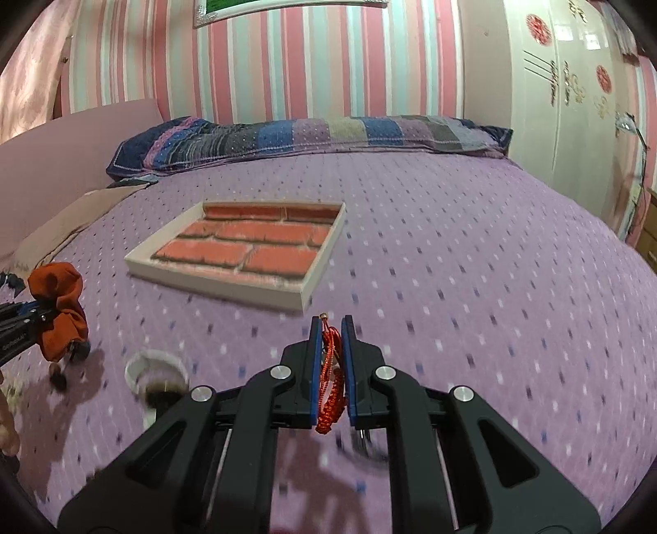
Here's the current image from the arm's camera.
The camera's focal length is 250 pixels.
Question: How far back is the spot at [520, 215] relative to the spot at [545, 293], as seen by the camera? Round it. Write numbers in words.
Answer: twenty-one centimetres

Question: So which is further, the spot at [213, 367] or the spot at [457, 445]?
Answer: the spot at [213, 367]

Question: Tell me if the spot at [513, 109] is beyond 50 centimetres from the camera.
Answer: yes

